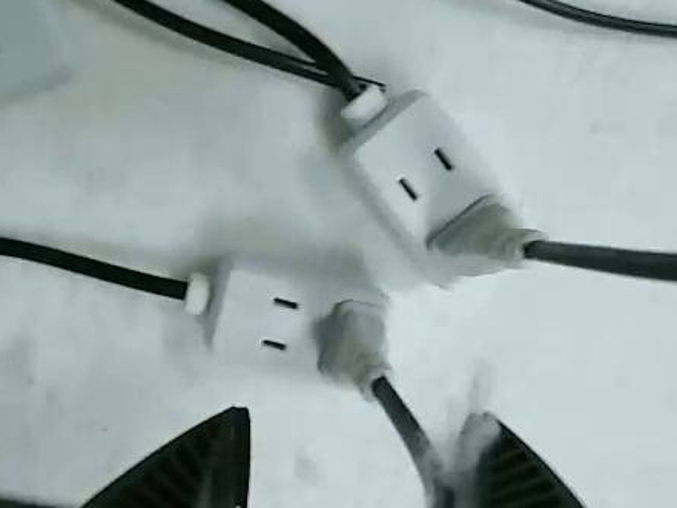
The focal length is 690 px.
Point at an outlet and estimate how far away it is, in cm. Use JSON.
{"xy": [266, 315], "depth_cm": 19.6}
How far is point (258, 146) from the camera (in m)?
0.19
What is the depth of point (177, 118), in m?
0.19
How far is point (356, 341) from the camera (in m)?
0.19
